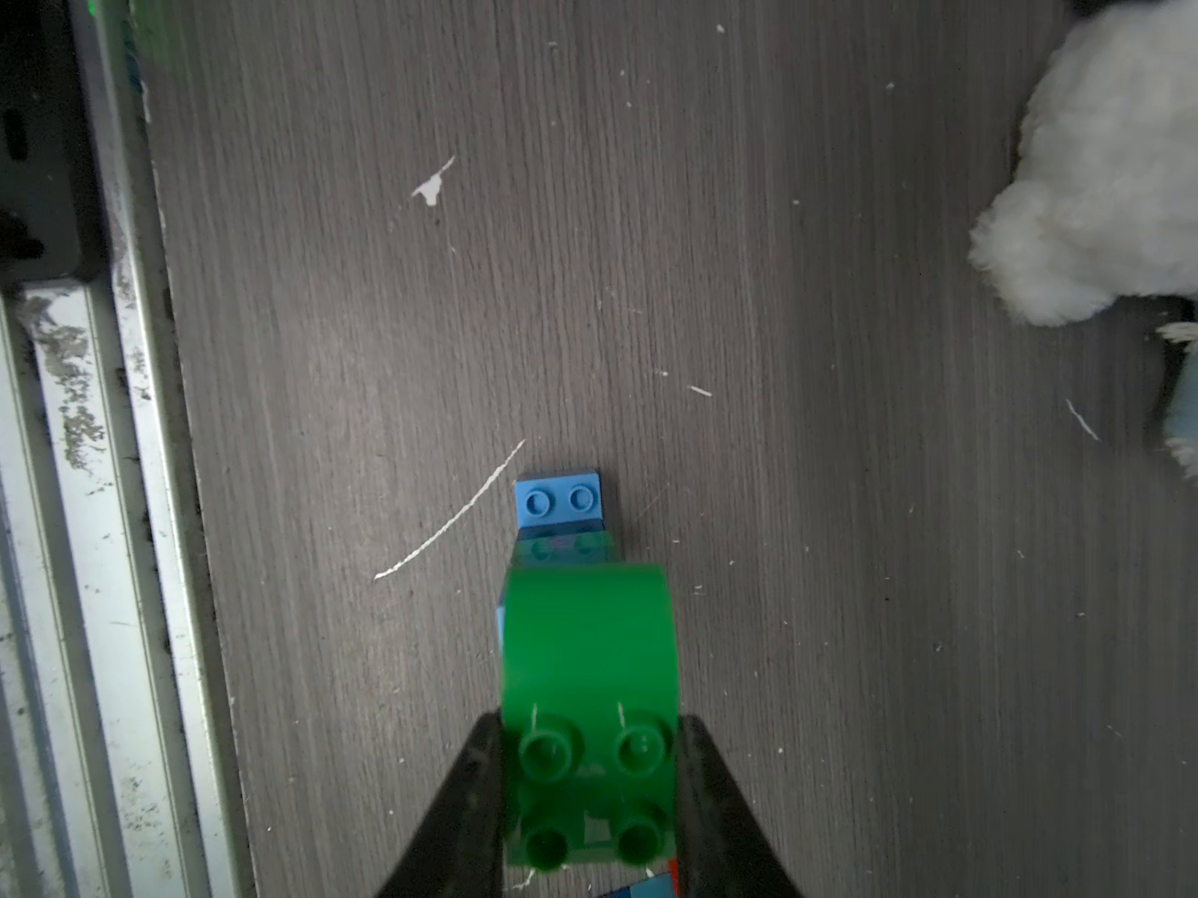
[request] Please work out how wide the green lego brick located at x=588, y=649 is. (Unit: cm)
[reply] Roughly 3.0 cm.
[request] What depth would a depth sensor at the camera report for the green lego brick located at x=588, y=649 in cm?
[reply] Roughly 8.9 cm.
